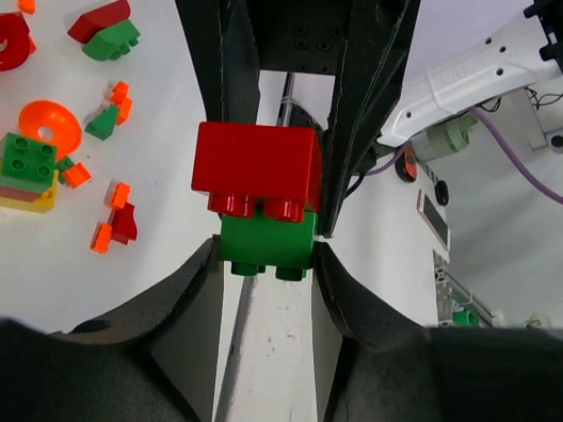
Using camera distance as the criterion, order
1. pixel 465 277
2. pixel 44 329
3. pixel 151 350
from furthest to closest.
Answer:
pixel 465 277 > pixel 44 329 > pixel 151 350

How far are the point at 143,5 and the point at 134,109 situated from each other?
0.144 m

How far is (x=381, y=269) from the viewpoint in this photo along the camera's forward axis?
2.405 feet

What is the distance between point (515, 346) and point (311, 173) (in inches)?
3.22

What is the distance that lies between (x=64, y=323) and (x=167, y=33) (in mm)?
348

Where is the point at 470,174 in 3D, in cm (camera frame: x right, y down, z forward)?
(52.6, -10.2, 114.8)

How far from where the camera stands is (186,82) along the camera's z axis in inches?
19.48

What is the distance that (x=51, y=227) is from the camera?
0.333 metres

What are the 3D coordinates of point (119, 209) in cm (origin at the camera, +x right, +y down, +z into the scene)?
(-14.3, -0.2, 37.0)

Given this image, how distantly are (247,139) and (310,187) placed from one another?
0.069 ft

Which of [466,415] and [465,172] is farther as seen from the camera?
[465,172]

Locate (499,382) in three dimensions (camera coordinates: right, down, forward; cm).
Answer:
(1.6, 1.3, 3.1)

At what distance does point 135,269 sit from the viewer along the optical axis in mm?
378

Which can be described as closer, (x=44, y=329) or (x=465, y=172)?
(x=44, y=329)

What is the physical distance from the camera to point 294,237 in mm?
131

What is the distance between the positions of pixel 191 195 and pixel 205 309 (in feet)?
1.157

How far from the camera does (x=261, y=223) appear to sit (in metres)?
0.131

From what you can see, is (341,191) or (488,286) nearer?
(341,191)

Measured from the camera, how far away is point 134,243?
0.385m

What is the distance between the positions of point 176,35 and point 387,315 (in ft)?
1.662

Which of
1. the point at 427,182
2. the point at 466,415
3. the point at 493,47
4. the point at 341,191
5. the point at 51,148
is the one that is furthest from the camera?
the point at 427,182

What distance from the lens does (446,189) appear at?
3.503 feet

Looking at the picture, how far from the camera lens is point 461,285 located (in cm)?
94.3
